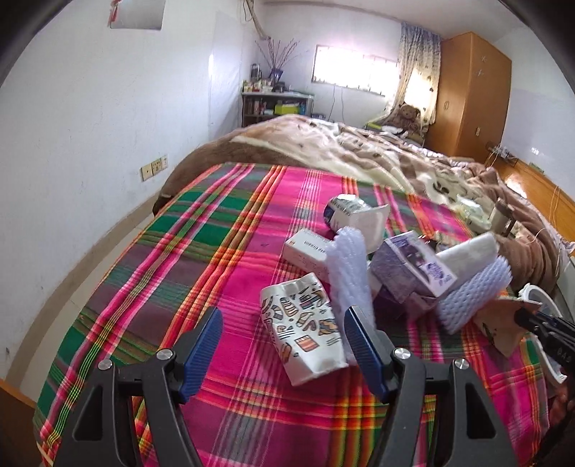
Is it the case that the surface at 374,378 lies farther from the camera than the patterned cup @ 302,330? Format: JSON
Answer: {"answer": false}
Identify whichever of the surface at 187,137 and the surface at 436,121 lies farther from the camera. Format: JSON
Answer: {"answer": "surface at 436,121"}
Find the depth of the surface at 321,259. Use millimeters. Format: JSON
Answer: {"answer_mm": 207}
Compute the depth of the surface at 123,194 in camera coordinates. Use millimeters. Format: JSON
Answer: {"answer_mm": 936}
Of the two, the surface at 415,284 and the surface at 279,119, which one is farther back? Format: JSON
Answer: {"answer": "surface at 279,119"}
